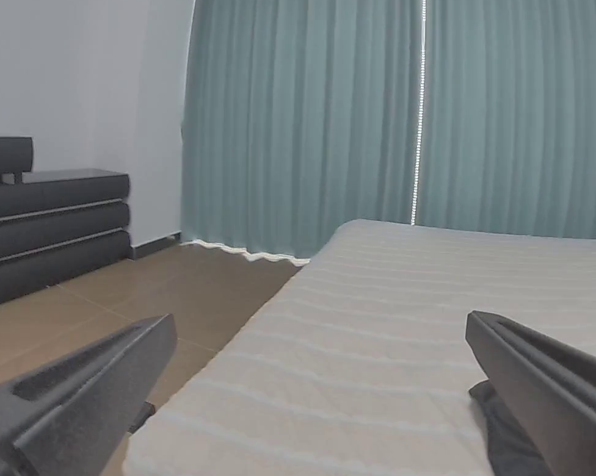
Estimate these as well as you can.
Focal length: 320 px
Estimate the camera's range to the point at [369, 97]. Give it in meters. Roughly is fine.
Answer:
1.7
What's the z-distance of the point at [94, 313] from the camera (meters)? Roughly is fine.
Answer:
1.3
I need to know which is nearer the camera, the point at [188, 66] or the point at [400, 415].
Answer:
point at [400, 415]
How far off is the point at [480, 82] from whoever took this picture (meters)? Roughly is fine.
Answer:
1.5
